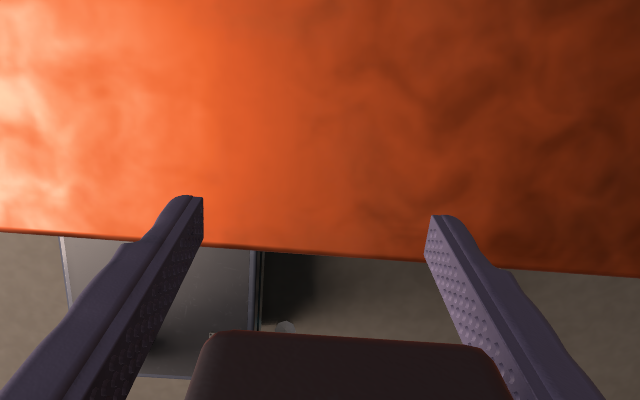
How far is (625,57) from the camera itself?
1.293ft

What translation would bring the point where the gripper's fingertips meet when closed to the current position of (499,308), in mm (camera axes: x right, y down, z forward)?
(45, 17, -55)

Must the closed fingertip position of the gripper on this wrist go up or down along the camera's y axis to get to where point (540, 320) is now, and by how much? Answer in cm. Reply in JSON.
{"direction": "down", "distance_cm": 1.9}

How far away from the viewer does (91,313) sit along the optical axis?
0.098 m

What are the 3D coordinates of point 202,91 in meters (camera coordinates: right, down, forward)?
(-0.102, -0.094, 0.402)

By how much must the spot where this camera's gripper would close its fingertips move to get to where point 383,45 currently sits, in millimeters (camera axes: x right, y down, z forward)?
(55, -139, 220)

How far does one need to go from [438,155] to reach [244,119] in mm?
179

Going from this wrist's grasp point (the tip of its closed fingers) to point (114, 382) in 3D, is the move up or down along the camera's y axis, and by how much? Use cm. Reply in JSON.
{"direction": "down", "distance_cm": 2.6}

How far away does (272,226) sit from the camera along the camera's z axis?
45.2 cm

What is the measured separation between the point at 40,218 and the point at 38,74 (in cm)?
13.8

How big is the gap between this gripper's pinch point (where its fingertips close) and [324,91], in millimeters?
256

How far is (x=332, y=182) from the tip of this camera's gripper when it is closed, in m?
0.268

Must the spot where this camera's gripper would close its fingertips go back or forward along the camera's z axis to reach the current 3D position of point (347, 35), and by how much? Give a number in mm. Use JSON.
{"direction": "forward", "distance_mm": 217}

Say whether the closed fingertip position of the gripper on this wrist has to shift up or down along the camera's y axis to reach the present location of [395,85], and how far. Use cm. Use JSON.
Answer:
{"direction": "up", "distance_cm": 10.9}

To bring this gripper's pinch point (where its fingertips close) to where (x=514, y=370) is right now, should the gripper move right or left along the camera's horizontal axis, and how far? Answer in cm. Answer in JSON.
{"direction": "right", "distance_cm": 4.2}

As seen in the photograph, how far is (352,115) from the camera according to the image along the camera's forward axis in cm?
41.1

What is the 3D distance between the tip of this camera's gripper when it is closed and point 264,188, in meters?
0.274

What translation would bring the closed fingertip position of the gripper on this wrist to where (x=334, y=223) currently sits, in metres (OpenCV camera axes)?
(0.015, 0.013, 0.283)

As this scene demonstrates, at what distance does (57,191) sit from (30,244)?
116.9 centimetres

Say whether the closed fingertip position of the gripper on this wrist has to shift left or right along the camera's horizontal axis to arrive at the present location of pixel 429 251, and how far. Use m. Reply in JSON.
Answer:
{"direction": "right", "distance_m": 0.040}
